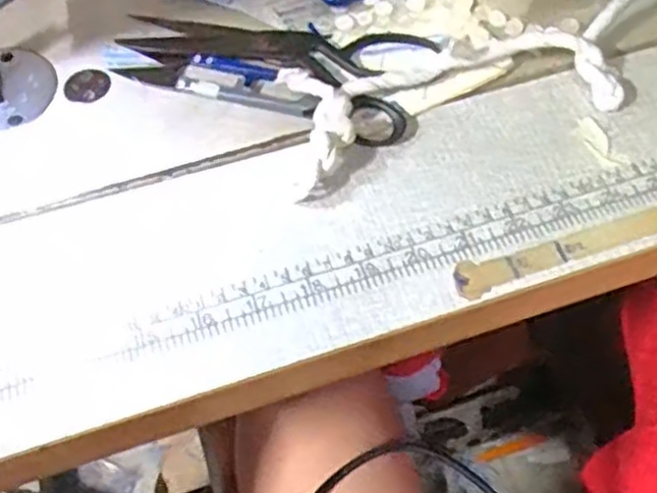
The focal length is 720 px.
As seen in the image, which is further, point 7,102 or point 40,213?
point 7,102

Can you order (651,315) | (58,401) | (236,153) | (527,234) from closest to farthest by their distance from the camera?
(58,401) → (527,234) → (236,153) → (651,315)

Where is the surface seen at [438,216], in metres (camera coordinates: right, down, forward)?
(0.053, -0.014, 0.343)

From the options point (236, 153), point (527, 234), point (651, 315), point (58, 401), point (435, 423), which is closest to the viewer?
point (58, 401)

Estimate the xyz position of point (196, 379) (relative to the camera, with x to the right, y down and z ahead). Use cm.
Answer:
(-5.5, 5.6, 30.7)

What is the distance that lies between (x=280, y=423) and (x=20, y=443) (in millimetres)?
201

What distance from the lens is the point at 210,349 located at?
0.316 metres

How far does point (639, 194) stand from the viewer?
0.343 meters

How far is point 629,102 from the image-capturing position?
14.67 inches

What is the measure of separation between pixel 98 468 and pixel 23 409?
77.5cm

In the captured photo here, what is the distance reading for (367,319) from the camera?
31.8 cm

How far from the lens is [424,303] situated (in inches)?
12.58

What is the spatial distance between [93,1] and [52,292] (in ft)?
0.620

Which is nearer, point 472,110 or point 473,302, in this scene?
point 473,302

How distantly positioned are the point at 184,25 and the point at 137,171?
0.328ft

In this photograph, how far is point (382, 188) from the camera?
353 mm

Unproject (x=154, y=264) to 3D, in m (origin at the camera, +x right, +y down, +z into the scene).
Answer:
(-0.080, 0.008, 0.337)

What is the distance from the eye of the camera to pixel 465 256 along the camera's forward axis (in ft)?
1.086

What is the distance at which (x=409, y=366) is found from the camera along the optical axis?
55.2cm

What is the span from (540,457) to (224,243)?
2.636 feet

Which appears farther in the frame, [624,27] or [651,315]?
[651,315]

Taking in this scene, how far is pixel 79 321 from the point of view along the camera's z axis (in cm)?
32.7

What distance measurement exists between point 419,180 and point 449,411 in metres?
0.702
